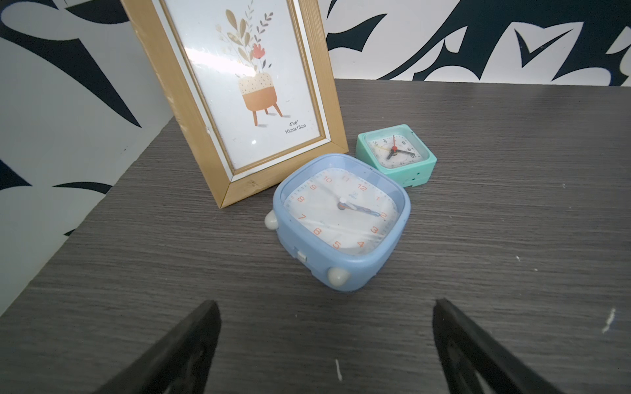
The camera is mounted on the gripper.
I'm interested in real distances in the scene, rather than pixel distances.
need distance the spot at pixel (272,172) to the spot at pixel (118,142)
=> 256 millimeters
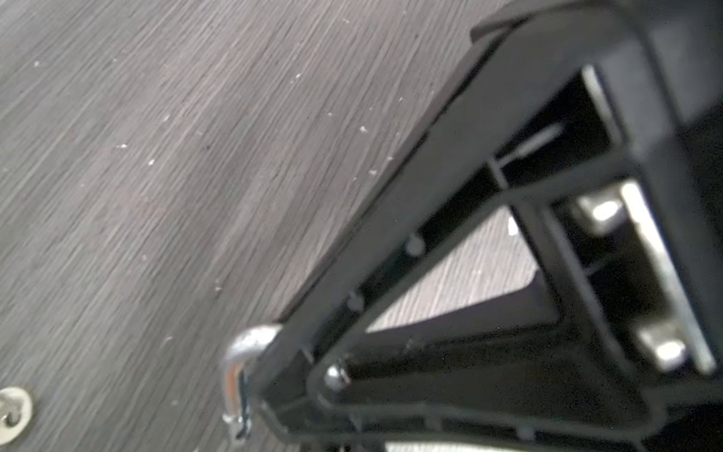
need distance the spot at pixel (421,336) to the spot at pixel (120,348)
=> 122 millimeters
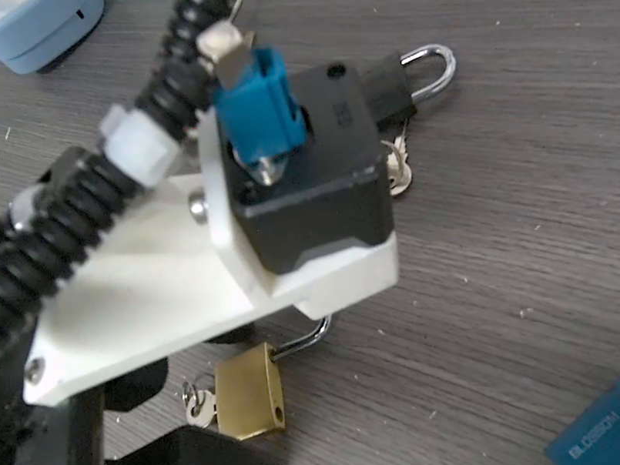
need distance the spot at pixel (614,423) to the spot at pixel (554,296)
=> 47 millimeters
